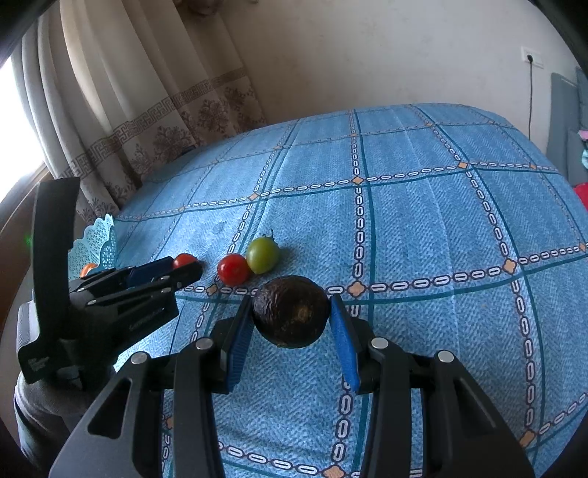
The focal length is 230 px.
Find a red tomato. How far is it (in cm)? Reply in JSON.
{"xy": [233, 271], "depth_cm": 18.0}
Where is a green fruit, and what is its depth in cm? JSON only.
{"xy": [262, 256], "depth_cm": 17.9}
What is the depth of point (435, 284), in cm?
13.2
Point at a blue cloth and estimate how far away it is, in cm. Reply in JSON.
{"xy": [448, 234], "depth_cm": 15.1}
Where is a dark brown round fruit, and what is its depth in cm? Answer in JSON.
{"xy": [290, 307], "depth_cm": 10.6}
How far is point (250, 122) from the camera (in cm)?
100.1
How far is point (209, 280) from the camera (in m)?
0.205
